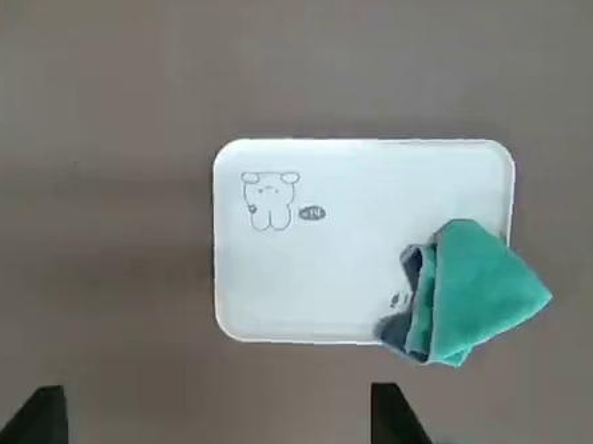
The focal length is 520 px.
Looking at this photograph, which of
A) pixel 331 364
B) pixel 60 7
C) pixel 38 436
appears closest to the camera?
pixel 38 436

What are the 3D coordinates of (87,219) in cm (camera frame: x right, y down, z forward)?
(-22.7, -0.3, 54.4)

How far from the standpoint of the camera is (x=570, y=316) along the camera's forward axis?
582 millimetres

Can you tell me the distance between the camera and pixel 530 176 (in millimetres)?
552

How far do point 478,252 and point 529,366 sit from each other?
160 millimetres

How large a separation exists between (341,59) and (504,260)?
0.841ft

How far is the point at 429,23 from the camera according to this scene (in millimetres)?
520

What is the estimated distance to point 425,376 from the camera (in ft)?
1.937

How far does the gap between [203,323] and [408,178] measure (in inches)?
10.64

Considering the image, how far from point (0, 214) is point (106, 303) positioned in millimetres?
152

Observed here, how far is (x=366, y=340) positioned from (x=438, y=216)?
155 mm

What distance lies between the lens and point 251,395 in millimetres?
588

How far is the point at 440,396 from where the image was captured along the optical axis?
59.5 centimetres

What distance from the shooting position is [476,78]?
53.2 cm

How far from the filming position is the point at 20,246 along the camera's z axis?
54.7 cm

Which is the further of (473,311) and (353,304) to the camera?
(353,304)

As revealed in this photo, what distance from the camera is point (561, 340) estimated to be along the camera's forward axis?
58.7 cm

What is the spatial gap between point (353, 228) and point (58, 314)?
0.341m

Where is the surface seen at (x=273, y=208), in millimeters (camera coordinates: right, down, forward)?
(-25, -14, 549)

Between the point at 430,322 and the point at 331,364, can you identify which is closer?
the point at 430,322

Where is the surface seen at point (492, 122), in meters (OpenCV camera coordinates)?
(0.198, -0.102, 0.540)

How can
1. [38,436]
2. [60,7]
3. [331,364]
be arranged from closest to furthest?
[38,436] < [60,7] < [331,364]

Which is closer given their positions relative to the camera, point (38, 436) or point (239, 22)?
point (38, 436)
